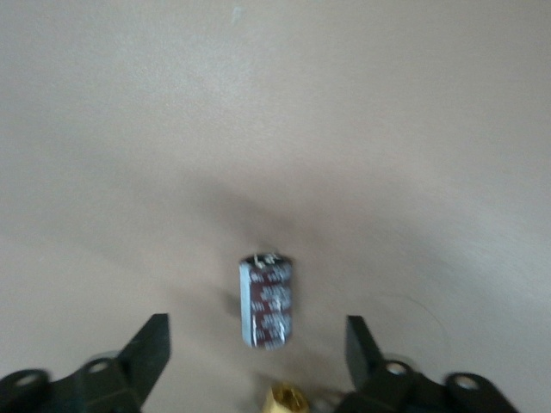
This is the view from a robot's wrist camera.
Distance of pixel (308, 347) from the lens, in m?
0.214 m
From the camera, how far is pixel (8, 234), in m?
0.210 m
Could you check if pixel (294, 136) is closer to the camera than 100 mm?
Nope
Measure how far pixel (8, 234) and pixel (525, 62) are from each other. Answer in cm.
32.4 cm
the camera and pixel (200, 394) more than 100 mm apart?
Yep
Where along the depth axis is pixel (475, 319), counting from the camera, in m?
0.206 m
